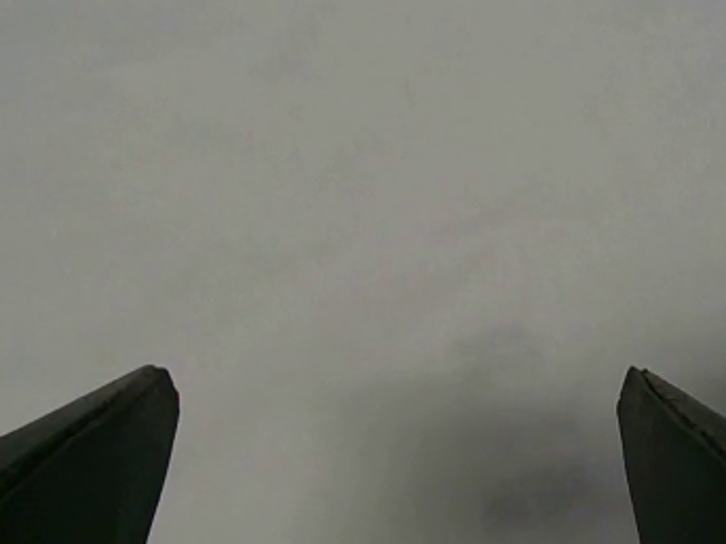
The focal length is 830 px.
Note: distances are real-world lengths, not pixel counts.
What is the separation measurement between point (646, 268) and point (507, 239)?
0.118 feet

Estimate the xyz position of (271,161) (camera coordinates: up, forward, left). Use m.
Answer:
(0.031, 0.234, 0.025)

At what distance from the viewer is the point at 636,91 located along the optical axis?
198 millimetres

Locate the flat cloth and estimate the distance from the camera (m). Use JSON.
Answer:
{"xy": [452, 98], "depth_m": 0.214}

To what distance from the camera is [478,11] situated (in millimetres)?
210

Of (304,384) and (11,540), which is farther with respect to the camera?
(304,384)

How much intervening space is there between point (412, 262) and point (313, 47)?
64mm

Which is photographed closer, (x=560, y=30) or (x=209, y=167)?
(x=560, y=30)

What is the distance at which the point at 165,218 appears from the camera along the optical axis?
0.811ft

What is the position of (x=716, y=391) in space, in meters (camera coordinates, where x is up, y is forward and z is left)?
(-0.029, 0.197, -0.087)

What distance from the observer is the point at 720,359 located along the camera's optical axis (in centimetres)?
19.6

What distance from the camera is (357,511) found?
233 mm

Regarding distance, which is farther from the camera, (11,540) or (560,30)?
(560,30)

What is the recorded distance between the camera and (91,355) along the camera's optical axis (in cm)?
26.0

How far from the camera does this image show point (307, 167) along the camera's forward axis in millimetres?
230

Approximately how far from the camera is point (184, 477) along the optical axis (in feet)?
0.827

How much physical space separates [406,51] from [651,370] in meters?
0.103

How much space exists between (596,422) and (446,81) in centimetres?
9.6
